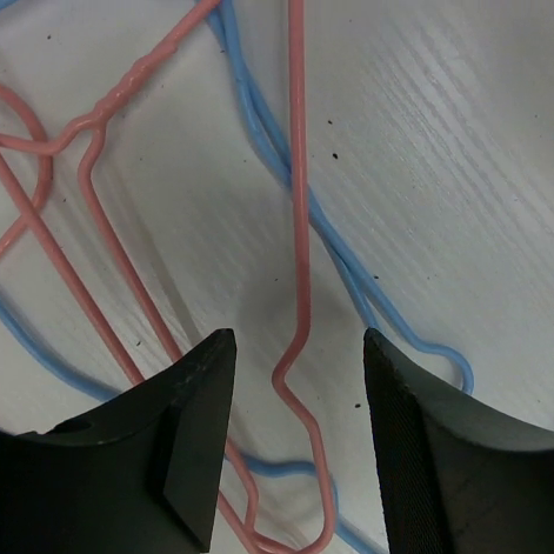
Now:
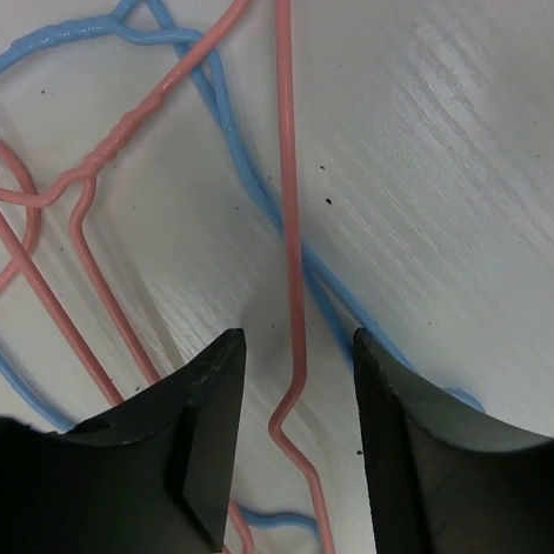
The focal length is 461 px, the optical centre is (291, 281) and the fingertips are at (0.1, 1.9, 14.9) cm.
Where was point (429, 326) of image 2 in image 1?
[427, 281]
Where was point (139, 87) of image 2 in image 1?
[153, 31]
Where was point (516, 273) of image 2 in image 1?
[511, 230]
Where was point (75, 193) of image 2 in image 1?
[84, 141]
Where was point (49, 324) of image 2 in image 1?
[58, 280]
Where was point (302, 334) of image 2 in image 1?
[306, 292]
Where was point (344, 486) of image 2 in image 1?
[343, 439]
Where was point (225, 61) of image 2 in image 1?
[237, 8]
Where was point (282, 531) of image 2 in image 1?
[285, 482]
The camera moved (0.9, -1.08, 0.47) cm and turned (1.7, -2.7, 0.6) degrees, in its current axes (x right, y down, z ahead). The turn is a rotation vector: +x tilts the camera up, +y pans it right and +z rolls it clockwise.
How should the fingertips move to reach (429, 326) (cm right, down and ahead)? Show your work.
Match in image 1: (427, 281)
Lens distortion: small
With the camera's turn undone = (427, 281) rotated by (-1.7, 2.7, -0.6) degrees = (451, 293)
Parallax in y = 293 − 326 = -33 px
Pixels from centre = 293 − 281 = 12 px
Depth = (focal length × move down − pixels from centre × move ahead) ÷ parallax = (461 × (-1.08) − 12 × 0.47) ÷ (-33) = (-497.88 − 5.64) ÷ (-33) = -503.52 ÷ (-33) = 15.3 cm
Right of the camera = (x − centre x) × depth ÷ focal length = (429 − 291) × 15.3 ÷ 461 = 4.6 cm
Down from the camera = (y − centre y) × depth ÷ focal length = (326 − 281) × 15.3 ÷ 461 = 1.5 cm
From the fingertips = (right, down, depth) − fingertips = (4.6, 1.5, 15.3) − (0.1, 1.9, 14.9) = (4.5, -0.4, 0.4) cm
Between the fingers? maybe
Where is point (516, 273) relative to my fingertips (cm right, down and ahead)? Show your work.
Match in image 1: (511, 230)
Lens distortion: small
With the camera's turn undone = (511, 230) rotated by (-1.7, 2.7, -0.6) degrees = (537, 240)
Parallax in y = 240 − 273 = -33 px
Pixels from centre = 240 − 281 = -41 px
Depth = (focal length × move down − pixels from centre × move ahead) ÷ parallax = (461 × (-1.08) − (-41) × 0.47) ÷ (-33) = (-497.88 − (-19.27)) ÷ (-33) = -478.61 ÷ (-33) = 14.5 cm
Right of the camera = (x − centre x) × depth ÷ focal length = (516 − 291) × 14.5 ÷ 461 = 7.1 cm
Down from the camera = (y − centre y) × depth ÷ focal length = (273 − 281) × 14.5 ÷ 461 = -0.3 cm
From the fingertips = (right, down, depth) − fingertips = (7.1, -0.3, 14.5) − (0.1, 1.9, 14.9) = (7.0, -2.2, -0.4) cm
Between the fingers? no
